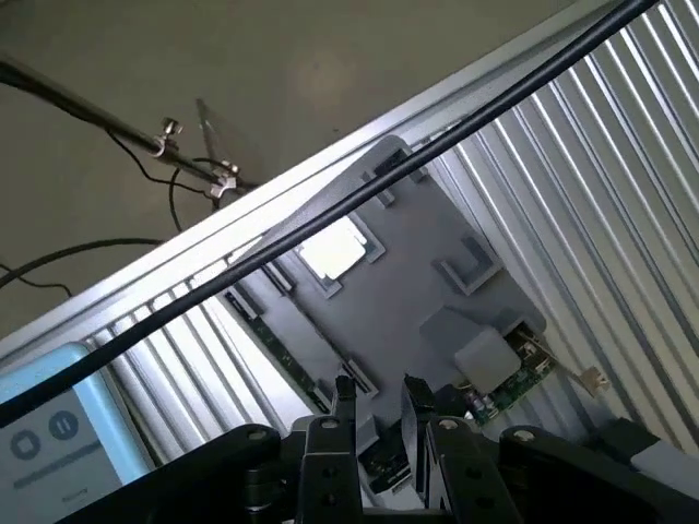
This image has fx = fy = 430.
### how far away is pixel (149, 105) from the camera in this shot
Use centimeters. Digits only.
118.9

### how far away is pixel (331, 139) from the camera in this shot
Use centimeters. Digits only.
121.2

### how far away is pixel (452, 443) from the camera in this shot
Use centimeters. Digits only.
9.8

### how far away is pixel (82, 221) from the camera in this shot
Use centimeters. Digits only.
118.8

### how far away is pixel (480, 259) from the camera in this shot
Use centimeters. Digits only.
36.0

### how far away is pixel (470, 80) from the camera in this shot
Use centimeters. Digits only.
37.5

